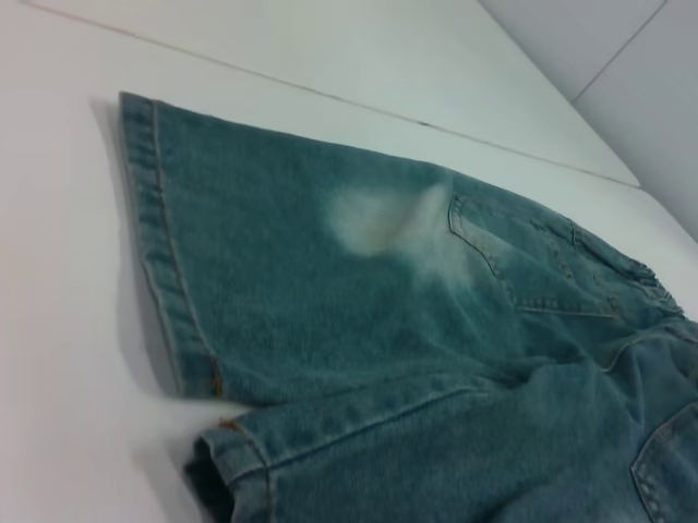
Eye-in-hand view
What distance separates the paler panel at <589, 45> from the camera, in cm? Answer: That's 100.4 cm.
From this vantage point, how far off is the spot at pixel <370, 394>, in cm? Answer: I'd estimate 27.8 cm.
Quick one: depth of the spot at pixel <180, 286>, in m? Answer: The camera is 0.274 m from the spot at pixel <180, 286>.
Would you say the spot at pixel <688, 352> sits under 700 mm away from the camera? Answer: yes
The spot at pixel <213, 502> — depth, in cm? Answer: Depth: 22.3 cm.
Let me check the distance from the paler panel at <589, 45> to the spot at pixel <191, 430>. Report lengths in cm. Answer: It comes to 95.8 cm.
